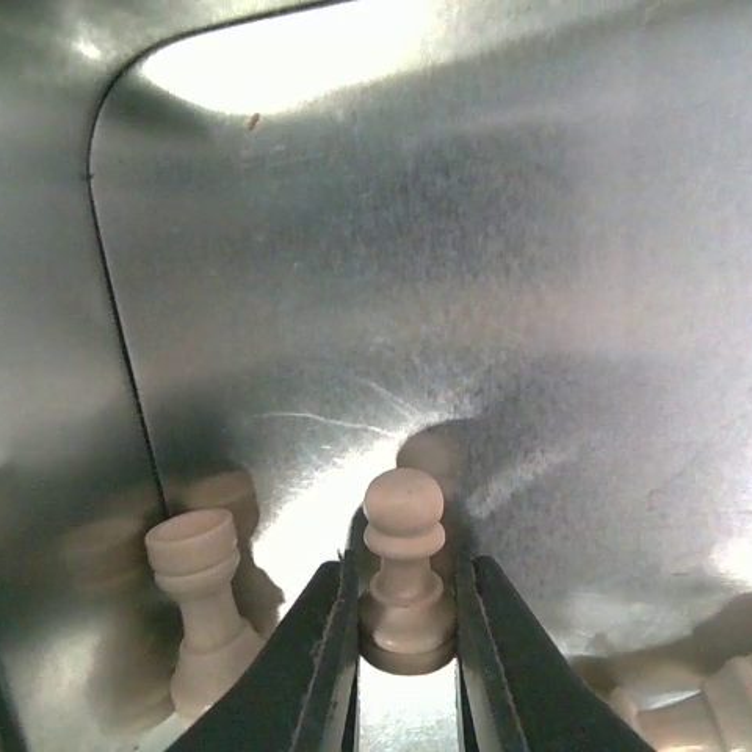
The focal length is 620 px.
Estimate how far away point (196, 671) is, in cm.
9.1
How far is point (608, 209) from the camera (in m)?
0.08
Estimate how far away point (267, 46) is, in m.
0.08
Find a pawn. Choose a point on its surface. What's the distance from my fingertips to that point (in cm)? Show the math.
Where the fingertips would meet: pixel (406, 591), depth ≈ 9.6 cm
Pawn: pixel (406, 607), depth ≈ 8.7 cm
Forward = object depth - fingertip depth = 8.7 - 9.6 = -0.9 cm
Right of the fingertips ≈ 0.0 cm
Down from the fingertips ≈ -0.1 cm
Total distance = sqrt(forward^2 + right^2 + down^2) = sqrt((-0.9)^2 + 0.0^2 + (-0.1)^2) = 0.9 cm
